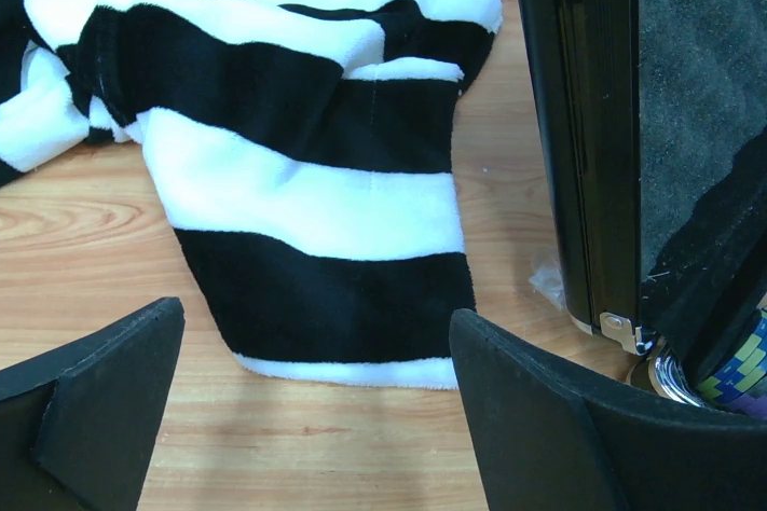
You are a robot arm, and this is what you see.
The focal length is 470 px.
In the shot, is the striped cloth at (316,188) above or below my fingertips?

above

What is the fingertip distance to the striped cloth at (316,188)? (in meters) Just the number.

0.112

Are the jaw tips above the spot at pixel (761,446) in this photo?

yes

